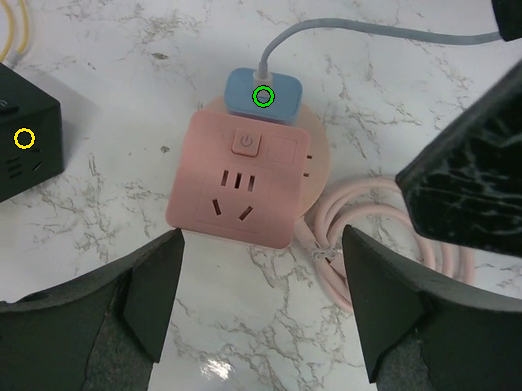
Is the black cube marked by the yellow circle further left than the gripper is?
Yes.
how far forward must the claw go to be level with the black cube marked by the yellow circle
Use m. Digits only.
0.069
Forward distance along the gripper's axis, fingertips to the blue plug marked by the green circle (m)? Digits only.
0.073
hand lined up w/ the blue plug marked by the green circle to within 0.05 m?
Yes.
